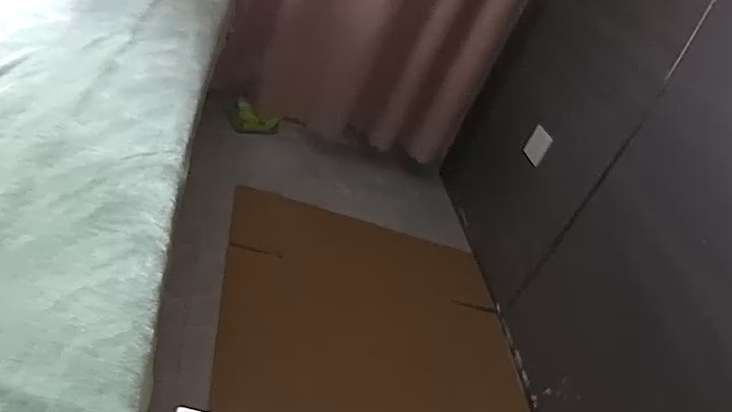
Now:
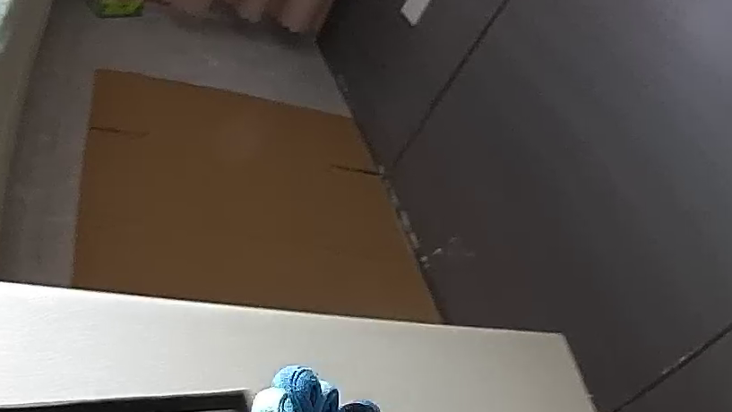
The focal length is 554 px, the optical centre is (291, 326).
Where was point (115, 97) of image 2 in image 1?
[254, 215]
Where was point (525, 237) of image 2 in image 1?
[632, 382]
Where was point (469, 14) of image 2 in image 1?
[589, 159]
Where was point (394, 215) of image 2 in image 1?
[509, 352]
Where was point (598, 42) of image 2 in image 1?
[707, 193]
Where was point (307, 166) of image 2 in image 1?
[431, 299]
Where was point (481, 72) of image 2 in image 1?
[599, 218]
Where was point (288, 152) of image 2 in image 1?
[414, 285]
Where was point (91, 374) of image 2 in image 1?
out of view
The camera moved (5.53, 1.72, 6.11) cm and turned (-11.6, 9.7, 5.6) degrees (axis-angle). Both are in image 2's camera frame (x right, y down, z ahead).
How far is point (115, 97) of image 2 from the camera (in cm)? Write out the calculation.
In image 1: (254, 215)
Lens distortion: too large to triangulate
Depth by eye ≈ 107.3 cm
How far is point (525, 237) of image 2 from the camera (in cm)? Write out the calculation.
In image 1: (632, 382)
Lens distortion: too large to triangulate
Depth by eye ≈ 86.1 cm
